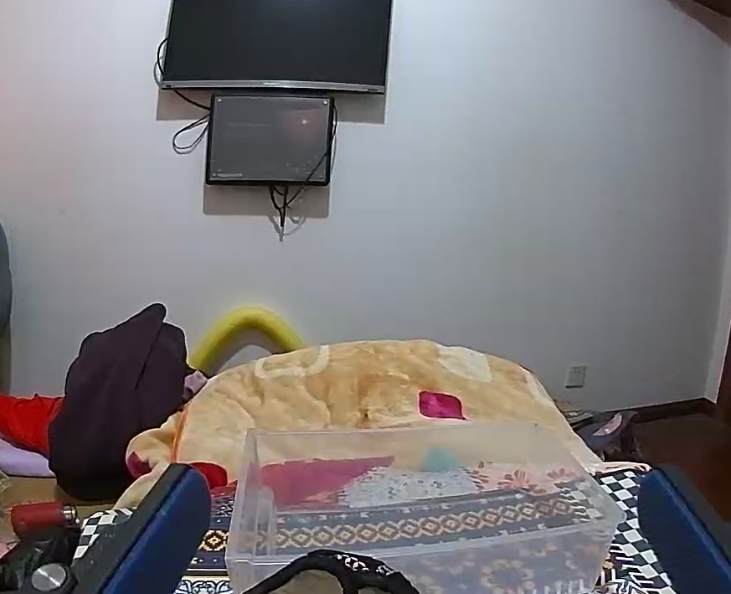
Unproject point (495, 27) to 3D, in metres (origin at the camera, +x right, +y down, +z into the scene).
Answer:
(0.450, -1.000, 1.667)

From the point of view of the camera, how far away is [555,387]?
6.501 ft

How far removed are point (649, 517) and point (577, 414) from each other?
5.607 feet

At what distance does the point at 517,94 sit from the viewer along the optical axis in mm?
1727

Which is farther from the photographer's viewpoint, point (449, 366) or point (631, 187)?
point (631, 187)

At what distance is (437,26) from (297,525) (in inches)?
67.46

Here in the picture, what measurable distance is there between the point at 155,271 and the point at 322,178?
635 mm

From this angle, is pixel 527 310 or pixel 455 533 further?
pixel 527 310

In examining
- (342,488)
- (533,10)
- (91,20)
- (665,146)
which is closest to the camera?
(342,488)

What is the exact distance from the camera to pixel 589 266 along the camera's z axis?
75.03 inches

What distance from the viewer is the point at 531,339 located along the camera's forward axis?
75.45 inches

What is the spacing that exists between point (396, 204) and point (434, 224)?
152 millimetres

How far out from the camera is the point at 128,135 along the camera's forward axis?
1.53m

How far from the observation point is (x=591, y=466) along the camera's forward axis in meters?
0.53

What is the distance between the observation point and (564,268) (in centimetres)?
188.7

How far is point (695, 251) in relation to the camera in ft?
6.56

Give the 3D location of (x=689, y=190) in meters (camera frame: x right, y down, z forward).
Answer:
(1.427, -0.497, 1.933)

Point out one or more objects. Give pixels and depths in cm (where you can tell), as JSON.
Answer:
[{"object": "folded yellow blanket", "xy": [375, 389], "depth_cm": 94.1}, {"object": "clear plastic box", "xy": [425, 519]}, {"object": "dark garment", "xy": [115, 401], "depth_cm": 85.6}]
